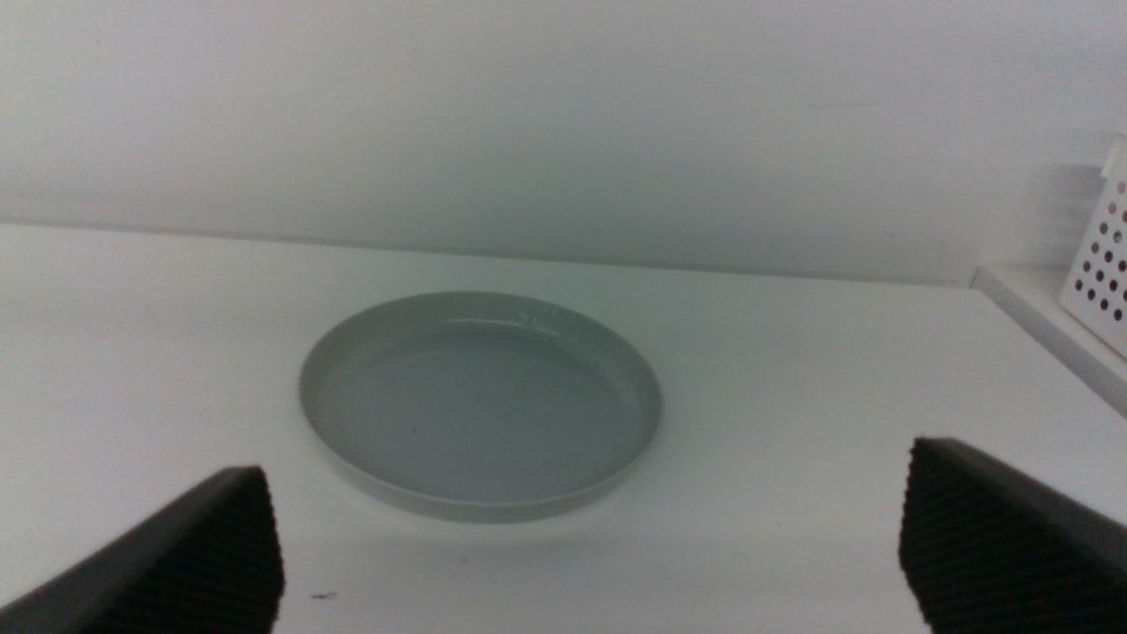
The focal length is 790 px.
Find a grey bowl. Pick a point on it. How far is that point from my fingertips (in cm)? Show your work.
Where the fingertips would meet: pixel (601, 535), depth ~ 11.9 cm
Grey bowl: pixel (479, 404), depth ~ 43.0 cm
Ahead = object depth - fingertip depth = 43.0 - 11.9 = 31.1 cm
Right of the fingertips ~ -4.6 cm
Down from the fingertips ~ 1.3 cm
Distance = sqrt(ahead**2 + right**2 + down**2) = sqrt(31.1**2 + (-4.6)**2 + 1.3**2) = 31.5 cm
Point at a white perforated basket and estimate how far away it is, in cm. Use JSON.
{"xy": [1099, 247], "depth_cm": 56.1}
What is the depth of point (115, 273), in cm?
49.4
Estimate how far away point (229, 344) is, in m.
0.447
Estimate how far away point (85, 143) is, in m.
0.573
